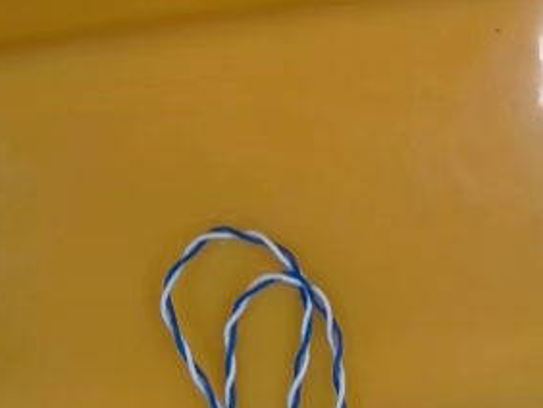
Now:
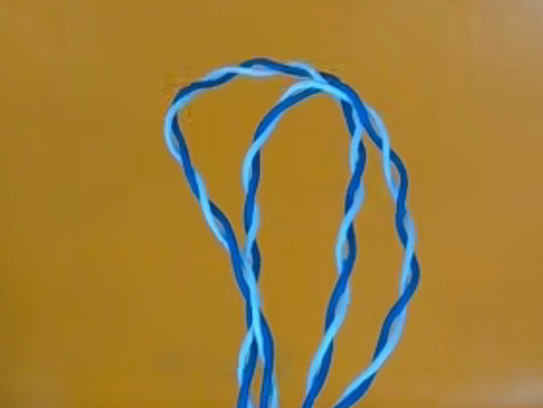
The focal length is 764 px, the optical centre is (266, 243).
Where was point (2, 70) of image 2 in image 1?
out of view
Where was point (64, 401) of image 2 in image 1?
out of view
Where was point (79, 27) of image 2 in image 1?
out of view
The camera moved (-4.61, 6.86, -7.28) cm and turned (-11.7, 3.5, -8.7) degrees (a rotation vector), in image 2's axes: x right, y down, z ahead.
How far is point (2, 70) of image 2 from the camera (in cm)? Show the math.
In image 1: out of view, so can't triangulate
Estimated depth ≈ 23.9 cm
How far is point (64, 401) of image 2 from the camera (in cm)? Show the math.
In image 1: out of view, so can't triangulate
Estimated depth ≈ 27.8 cm
